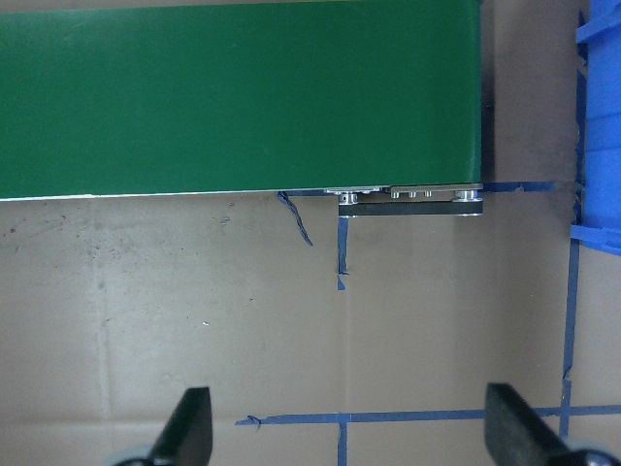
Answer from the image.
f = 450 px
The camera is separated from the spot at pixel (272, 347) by 18 inches.
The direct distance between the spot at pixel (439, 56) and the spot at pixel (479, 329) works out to 11 inches.
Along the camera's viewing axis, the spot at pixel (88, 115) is 15 inches out.
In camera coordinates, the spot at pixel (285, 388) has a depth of 19 inches.
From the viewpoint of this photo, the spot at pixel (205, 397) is 6 inches away.
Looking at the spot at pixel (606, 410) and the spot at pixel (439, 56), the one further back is the spot at pixel (606, 410).
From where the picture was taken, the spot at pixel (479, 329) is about 18 inches away.
